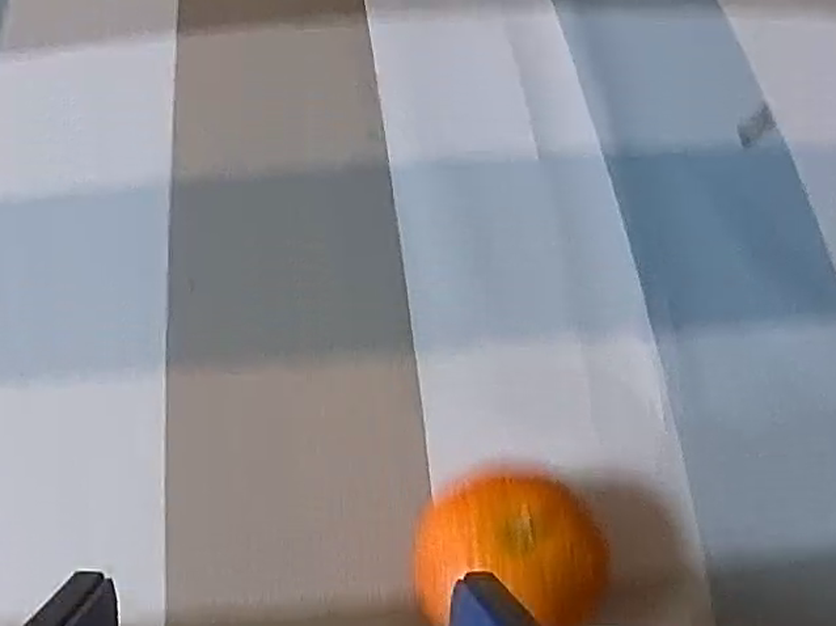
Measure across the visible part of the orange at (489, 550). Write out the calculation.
True span ≈ 4.1 cm
Endpoints: (414, 547), (608, 557)
Span in the image = √((608 − 414)² + (557 − 547)²) = 194 px
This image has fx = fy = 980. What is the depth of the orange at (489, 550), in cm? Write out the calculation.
Distance from the camera = focal length × true span / span in the image = 980 × 4.1 / 194 = 20.7 cm
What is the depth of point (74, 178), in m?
0.28
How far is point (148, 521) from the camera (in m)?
0.23
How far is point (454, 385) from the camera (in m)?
0.24
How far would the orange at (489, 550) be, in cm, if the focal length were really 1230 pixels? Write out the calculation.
Distance from the camera = focal length × true span / span in the image = 1230 × 4.1 / 194 = 26.0 cm
